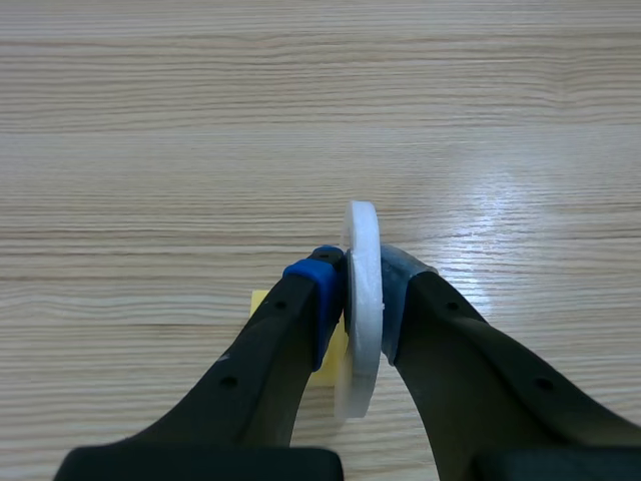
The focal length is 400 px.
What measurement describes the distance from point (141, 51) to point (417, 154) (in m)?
0.185

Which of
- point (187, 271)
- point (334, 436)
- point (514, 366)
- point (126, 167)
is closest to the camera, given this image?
point (514, 366)

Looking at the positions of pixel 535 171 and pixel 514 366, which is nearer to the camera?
pixel 514 366

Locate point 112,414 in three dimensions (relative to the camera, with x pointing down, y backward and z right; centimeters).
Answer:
(6.6, -15.5, -8.4)

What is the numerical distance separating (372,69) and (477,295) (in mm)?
144

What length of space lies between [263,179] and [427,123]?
9.3cm

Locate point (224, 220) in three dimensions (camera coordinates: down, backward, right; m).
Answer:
(-0.013, -0.191, -0.048)

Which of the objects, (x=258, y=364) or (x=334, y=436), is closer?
(x=258, y=364)

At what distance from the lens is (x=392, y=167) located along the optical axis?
201 millimetres

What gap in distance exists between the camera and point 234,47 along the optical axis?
245 millimetres

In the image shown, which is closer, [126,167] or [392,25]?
[126,167]

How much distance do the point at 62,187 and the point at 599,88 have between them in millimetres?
297

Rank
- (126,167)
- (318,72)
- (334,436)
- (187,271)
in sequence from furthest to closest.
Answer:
(318,72) > (126,167) > (187,271) > (334,436)

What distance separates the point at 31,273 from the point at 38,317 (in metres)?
0.023

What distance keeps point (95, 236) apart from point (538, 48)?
269mm

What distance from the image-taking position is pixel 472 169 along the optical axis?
199 millimetres

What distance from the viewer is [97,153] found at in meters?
0.212

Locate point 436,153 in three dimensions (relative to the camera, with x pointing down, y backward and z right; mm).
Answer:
(-49, -203, 58)

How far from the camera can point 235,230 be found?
189 millimetres

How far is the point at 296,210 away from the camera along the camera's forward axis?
0.631ft

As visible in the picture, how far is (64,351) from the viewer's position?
16.7 cm

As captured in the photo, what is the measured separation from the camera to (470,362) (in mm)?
77

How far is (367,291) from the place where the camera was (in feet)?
0.329
